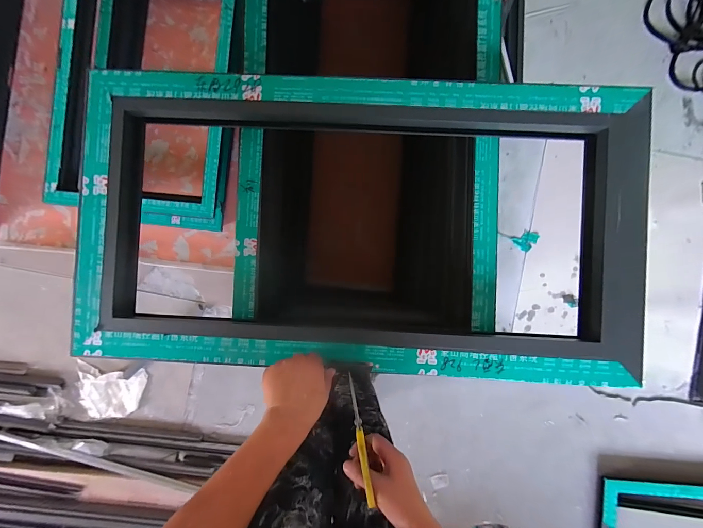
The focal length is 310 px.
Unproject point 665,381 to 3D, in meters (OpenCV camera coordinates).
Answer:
(1.266, 0.475, 1.258)

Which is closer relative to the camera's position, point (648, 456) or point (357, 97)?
point (357, 97)

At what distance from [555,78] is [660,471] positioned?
158.1 cm

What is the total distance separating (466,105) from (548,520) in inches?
62.46

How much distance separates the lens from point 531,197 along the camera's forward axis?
50.12 inches

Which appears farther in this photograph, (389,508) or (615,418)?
(615,418)

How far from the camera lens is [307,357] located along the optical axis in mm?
458

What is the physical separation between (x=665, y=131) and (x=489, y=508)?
167.5cm

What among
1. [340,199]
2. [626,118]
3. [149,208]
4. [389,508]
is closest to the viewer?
[389,508]

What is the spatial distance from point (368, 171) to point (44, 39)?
140.4cm

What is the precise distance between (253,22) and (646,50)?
1.563m

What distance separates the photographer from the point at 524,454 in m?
1.256

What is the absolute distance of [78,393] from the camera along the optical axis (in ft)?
3.988

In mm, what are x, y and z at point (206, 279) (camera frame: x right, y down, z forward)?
(-590, 62, 1267)

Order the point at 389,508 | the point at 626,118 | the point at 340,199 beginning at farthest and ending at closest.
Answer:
1. the point at 340,199
2. the point at 626,118
3. the point at 389,508

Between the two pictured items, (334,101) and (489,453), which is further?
(489,453)

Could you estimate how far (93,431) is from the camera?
1.209 meters

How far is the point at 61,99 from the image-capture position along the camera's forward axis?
1.040 m

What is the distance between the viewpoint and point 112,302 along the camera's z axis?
20.50 inches

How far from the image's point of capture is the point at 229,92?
1.690ft

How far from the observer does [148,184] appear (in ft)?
3.990

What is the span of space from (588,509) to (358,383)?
107.5 centimetres

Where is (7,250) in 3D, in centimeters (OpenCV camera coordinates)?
(-139.1, -5.5, 125.9)
